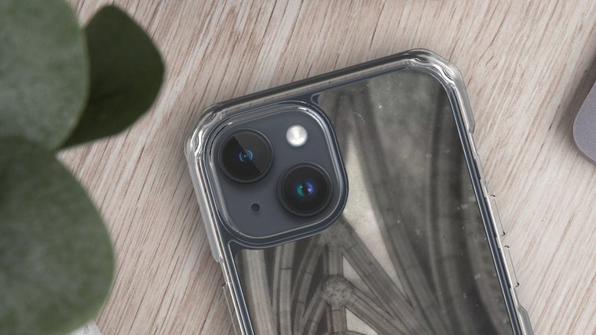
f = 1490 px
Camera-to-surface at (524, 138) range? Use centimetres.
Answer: 40.3
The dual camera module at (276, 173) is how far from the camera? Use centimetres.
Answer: 39.8
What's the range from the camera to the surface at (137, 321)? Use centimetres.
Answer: 39.6
